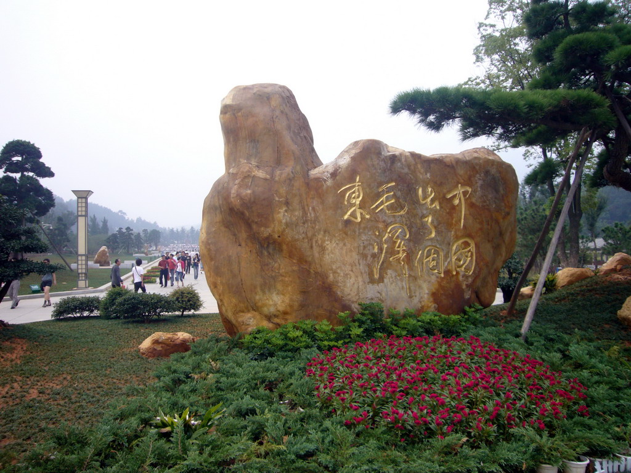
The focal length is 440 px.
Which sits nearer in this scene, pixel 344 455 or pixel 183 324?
pixel 344 455

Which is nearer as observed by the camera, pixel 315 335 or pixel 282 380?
pixel 282 380

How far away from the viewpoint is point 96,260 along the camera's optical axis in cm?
2838

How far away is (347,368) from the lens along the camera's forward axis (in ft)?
12.6

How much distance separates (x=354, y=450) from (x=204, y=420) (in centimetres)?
109

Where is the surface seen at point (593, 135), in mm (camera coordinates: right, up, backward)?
(3709, 1343, -5887)

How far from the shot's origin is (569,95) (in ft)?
17.9

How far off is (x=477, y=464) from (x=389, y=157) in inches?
150

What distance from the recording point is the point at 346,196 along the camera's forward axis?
5.44 metres

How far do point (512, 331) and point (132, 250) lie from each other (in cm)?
4439

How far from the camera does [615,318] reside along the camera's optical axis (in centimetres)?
623

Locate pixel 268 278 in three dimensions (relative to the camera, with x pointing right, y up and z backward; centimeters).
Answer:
(-55, -49, -518)

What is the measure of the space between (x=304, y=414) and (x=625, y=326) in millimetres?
5074

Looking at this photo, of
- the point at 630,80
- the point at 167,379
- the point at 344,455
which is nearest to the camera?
the point at 344,455

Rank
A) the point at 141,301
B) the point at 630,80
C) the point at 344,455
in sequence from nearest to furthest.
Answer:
1. the point at 344,455
2. the point at 630,80
3. the point at 141,301

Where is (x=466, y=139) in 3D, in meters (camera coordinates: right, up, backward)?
(2.19, 1.40, -6.39)

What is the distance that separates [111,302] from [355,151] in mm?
5406

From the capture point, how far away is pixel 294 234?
5191mm

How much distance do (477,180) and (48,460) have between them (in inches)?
212

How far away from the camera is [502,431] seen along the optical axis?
3.02m

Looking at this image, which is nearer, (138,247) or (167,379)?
(167,379)

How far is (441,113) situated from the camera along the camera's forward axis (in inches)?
229

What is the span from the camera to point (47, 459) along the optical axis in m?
2.62
